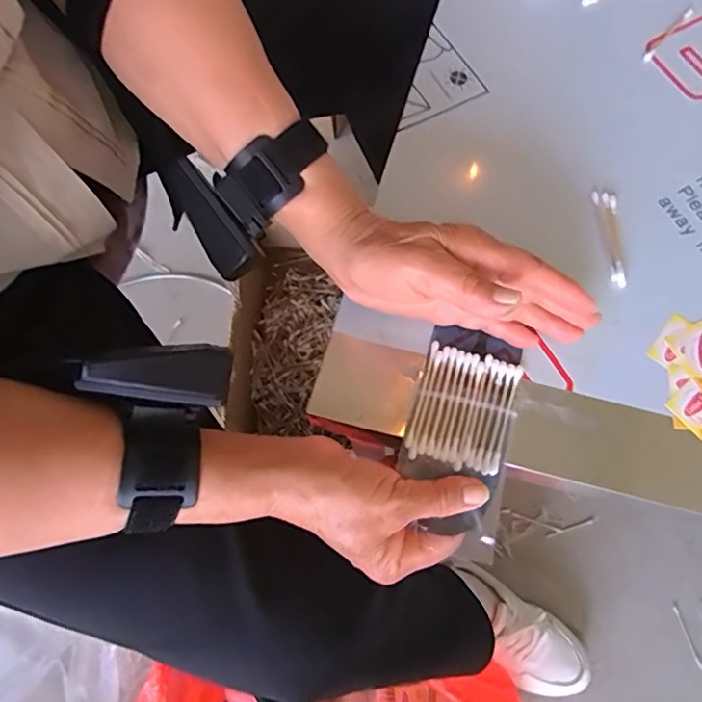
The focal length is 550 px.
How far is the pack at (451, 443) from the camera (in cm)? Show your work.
Opposite edges: (493, 336), (456, 555)
Real size ≈ 13.7 cm
Size in the image = sqrt((493 - 456)^2 + (555 - 336)^2) = 222 px
Depth = focal length * real size / size in the image = 550 * 13.7 / 222 = 33.9 cm
